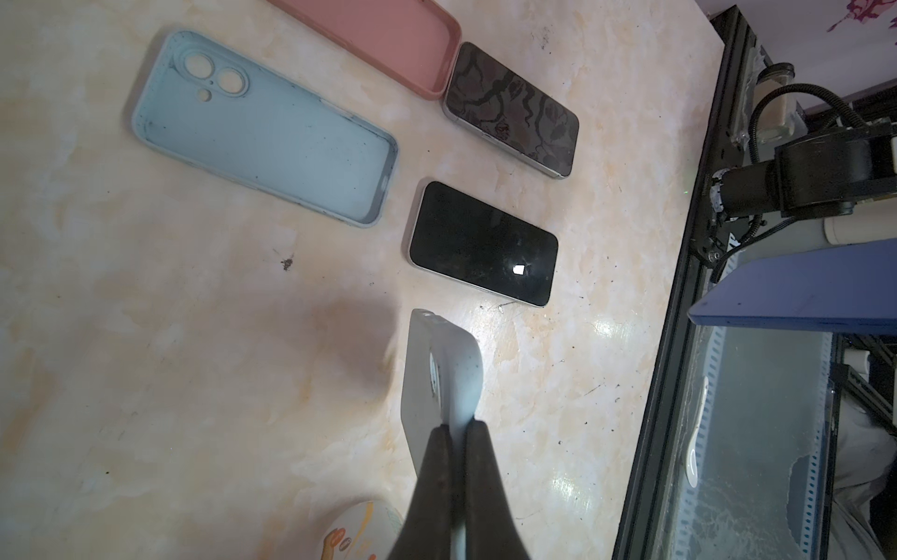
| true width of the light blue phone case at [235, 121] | 0.08 meters |
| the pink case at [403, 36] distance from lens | 0.27 meters |
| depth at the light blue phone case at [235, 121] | 0.21 meters |
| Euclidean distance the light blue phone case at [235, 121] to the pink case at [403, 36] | 0.15 meters |
